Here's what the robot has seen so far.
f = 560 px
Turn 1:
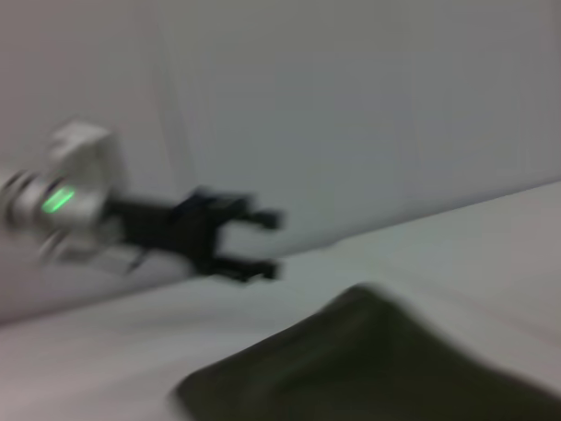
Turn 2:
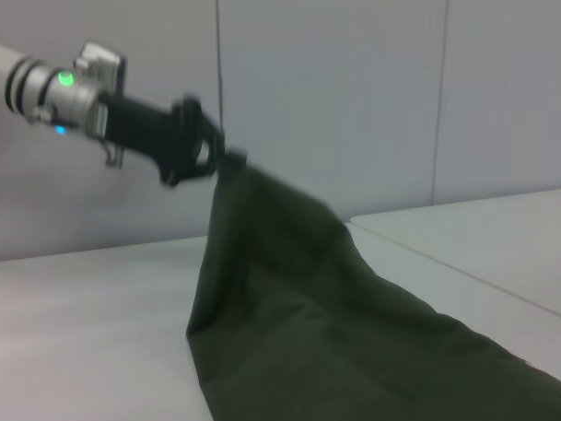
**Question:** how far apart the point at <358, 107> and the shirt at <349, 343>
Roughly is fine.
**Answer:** Around 50 cm.

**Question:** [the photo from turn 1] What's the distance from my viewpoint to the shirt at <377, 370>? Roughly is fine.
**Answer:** Around 46 cm.

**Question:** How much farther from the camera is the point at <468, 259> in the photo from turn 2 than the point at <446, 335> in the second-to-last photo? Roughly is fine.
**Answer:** 18 cm.

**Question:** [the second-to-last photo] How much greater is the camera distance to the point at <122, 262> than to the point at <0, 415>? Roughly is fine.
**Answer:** Around 30 cm.

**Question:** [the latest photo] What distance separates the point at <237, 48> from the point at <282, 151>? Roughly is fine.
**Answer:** Around 16 cm.

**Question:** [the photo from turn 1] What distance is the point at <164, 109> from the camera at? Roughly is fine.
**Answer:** Around 75 cm.

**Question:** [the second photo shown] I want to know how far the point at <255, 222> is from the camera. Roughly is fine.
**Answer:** Around 58 cm.

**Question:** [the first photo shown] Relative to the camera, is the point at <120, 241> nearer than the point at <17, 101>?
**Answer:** Yes.

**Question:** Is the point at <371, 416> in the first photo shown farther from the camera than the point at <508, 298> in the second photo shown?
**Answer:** No.

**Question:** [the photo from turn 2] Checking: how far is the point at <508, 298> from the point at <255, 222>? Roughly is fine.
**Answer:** Around 27 cm.

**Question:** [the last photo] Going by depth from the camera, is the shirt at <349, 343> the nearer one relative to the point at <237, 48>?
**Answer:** Yes.

